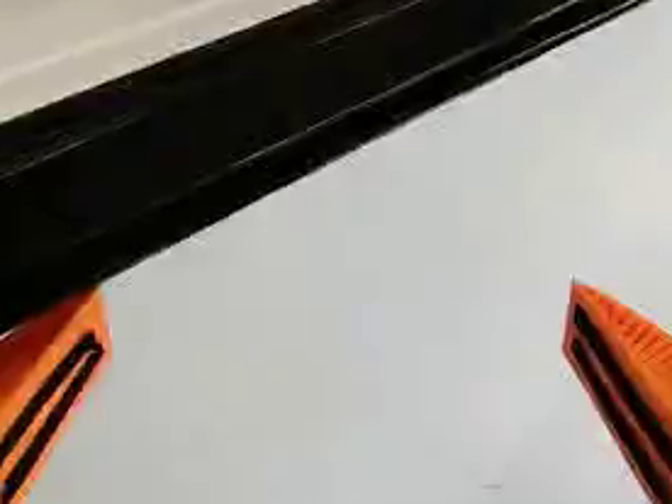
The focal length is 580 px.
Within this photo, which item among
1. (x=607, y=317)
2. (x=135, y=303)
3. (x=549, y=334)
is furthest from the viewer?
(x=549, y=334)

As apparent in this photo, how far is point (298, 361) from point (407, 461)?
0.409m

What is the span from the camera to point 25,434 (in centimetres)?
14.3

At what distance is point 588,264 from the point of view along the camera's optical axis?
148.9 centimetres

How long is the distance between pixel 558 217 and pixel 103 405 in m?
1.043

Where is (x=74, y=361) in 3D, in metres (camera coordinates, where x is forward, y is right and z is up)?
(0.170, -0.074, -0.030)

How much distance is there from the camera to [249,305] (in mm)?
1041

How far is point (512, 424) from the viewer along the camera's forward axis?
1509mm

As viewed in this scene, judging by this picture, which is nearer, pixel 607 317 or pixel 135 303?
pixel 607 317

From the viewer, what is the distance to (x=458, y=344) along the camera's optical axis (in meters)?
1.338

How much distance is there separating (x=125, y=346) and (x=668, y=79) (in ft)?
4.657

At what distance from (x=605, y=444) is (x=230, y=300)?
1279mm

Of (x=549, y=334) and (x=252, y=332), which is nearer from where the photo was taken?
(x=252, y=332)

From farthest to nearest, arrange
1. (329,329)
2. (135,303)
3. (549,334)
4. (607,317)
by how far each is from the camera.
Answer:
(549,334), (329,329), (135,303), (607,317)

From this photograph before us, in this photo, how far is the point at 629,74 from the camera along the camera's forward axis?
1.375m

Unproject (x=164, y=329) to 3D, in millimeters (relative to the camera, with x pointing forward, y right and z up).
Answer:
(976, -281, -124)

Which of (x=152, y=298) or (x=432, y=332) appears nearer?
(x=152, y=298)

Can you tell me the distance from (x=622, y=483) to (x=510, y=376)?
70.7cm

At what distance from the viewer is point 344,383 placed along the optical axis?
1205 millimetres

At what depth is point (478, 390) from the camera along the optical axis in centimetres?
141.4

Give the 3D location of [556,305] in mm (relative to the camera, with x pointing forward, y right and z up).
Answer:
(1469, 540, -126)

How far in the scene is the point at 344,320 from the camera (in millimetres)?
1158

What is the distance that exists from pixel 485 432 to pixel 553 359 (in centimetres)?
25.5
